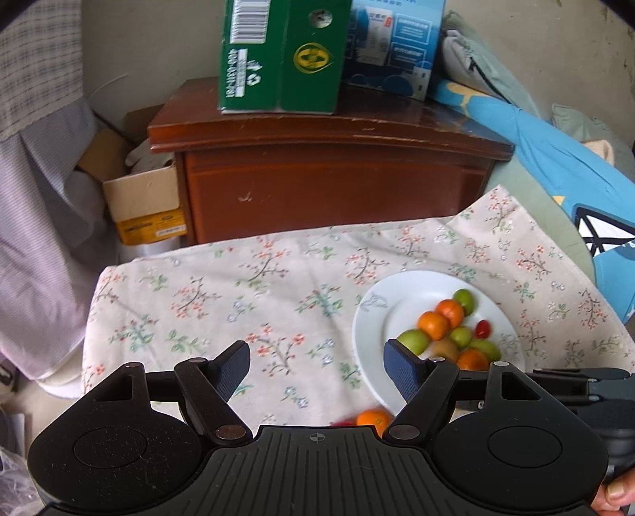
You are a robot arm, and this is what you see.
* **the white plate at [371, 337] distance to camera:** 11 in.
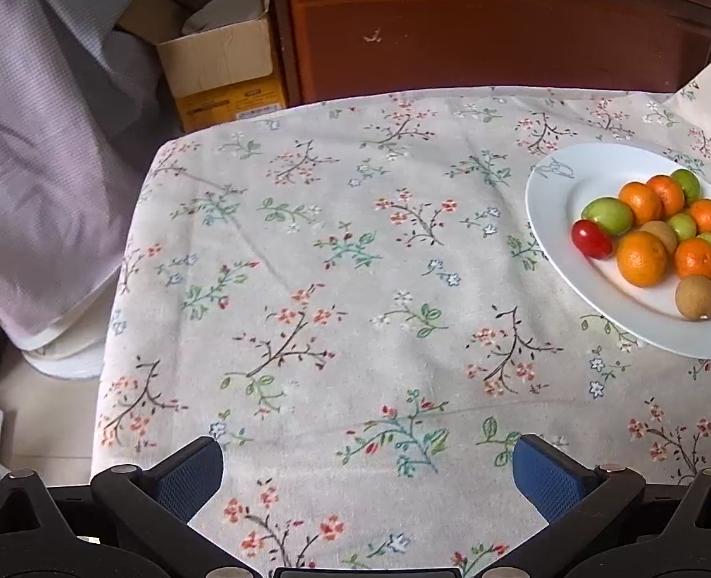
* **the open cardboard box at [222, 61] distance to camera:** 18 in.
